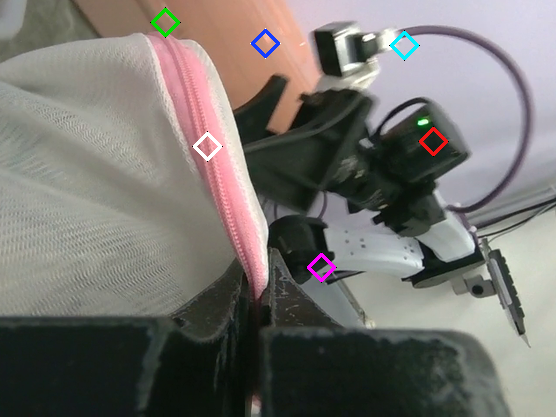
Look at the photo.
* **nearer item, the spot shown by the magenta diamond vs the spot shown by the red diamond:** spot shown by the red diamond
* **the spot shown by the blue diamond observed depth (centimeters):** 46.9
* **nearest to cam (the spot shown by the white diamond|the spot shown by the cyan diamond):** spot shown by the white diamond
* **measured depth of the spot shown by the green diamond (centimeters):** 46.5
